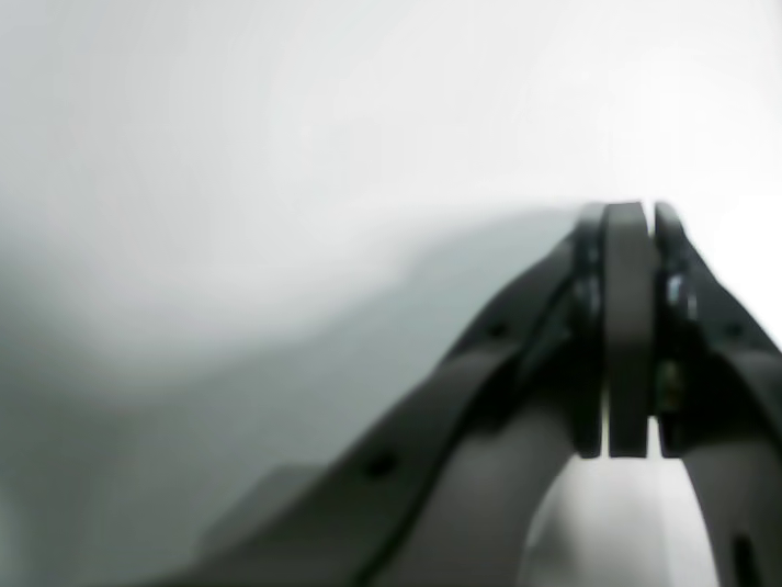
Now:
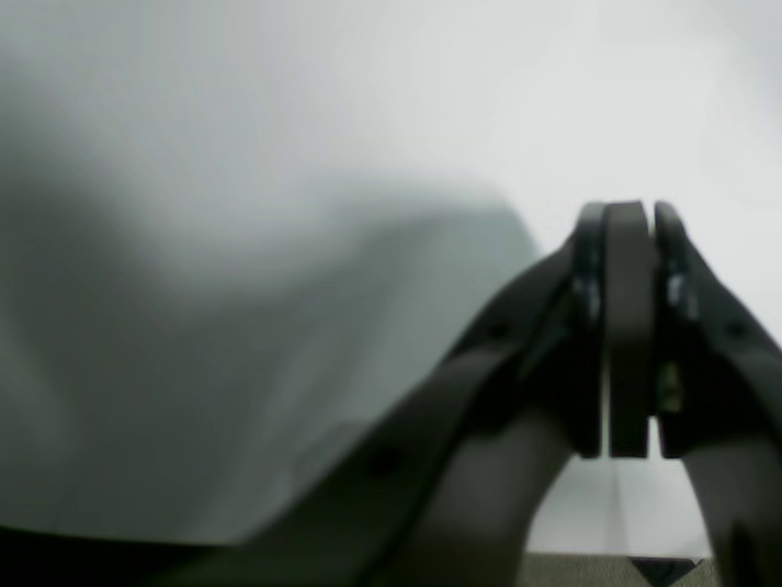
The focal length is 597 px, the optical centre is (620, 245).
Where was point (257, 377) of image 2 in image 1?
out of view
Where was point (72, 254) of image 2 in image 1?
out of view
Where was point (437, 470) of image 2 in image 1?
on the gripper
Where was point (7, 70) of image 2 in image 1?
out of view
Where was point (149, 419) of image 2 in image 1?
out of view
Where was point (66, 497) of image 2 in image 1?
out of view
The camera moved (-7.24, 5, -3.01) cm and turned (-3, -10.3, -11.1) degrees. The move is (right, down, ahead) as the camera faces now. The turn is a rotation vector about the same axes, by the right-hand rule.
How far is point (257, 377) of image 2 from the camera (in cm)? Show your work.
Match in image 1: out of view, so can't triangulate
Depth by eye ≈ 16.9 cm
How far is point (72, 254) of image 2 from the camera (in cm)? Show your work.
Match in image 1: out of view, so can't triangulate
Depth by eye ≈ 17.3 cm
